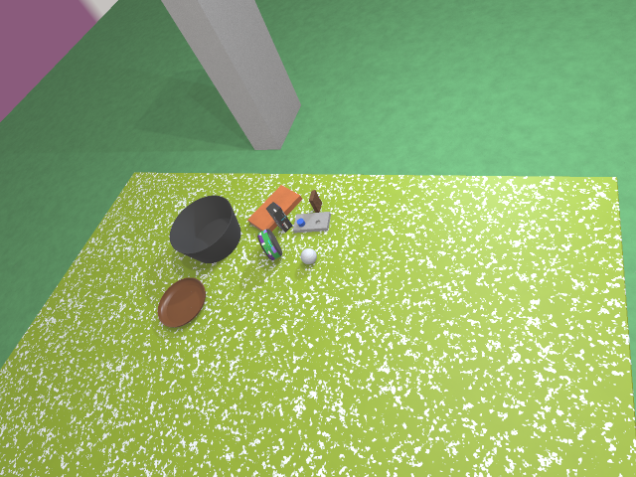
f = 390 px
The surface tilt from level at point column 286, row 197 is 0°.
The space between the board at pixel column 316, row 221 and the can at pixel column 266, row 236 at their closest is 5.3 cm.
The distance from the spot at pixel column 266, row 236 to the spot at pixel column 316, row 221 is 15.3 cm.
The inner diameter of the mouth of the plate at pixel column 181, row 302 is 14.7 cm.
